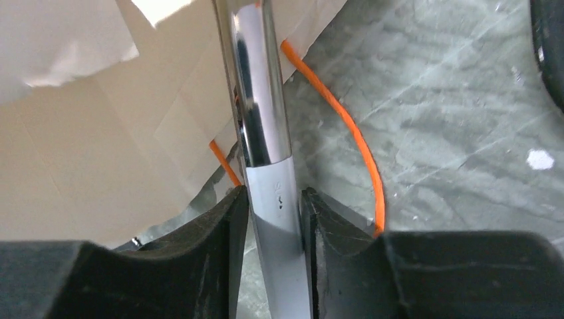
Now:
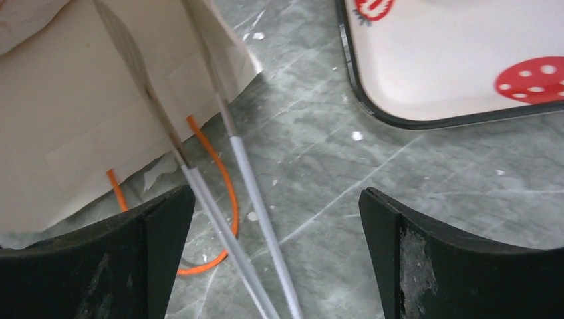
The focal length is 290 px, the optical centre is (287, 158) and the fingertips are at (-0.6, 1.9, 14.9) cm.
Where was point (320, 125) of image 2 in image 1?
[453, 136]
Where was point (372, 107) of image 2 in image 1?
out of view
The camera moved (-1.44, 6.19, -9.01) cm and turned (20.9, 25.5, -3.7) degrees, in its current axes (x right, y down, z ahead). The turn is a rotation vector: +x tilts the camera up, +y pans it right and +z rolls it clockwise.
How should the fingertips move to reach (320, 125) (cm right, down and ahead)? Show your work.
Match in image 1: (453, 136)
Lens distortion: small
With the camera's turn undone = (453, 136) rotated by (-20.9, -25.5, 3.7) degrees = (309, 248)
Disparity in y = 248 - 125 = 123 px
Pixels from centre = 248 - 158 = 90 px
Depth = (focal length * move down - pixels from centre * move ahead) / disparity = (290 * 6.19 - 90 * (-9.01)) / 123 = (1795.1 - (-810.9)) / 123 = 2606 / 123 = 21.2 cm
Right of the camera = (x - centre x) * depth / focal length = (320 - 287) * 21.2 / 290 = 2.4 cm
Down from the camera = (y - centre y) * depth / focal length = (125 - 158) * 21.2 / 290 = -2.4 cm
Offset = (right, down, depth) - fingertips = (2.4, -2.4, 21.2) - (-0.6, 1.9, 14.9) = (3.0, -4.3, 6.3) cm
Is that point where the fingertips would close? no
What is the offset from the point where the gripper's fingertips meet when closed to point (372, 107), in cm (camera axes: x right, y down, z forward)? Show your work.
Match in image 1: out of view, so can't triangulate
Depth: about 19.7 cm
Right of the camera = (x - centre x) * depth / focal length = (372 - 287) * 19.7 / 290 = 5.8 cm
Down from the camera = (y - centre y) * depth / focal length = (107 - 158) * 19.7 / 290 = -3.5 cm
Offset = (right, down, depth) - fingertips = (5.8, -3.5, 19.7) - (-0.6, 1.9, 14.9) = (6.4, -5.4, 4.8) cm
Is that point where the fingertips would close? no
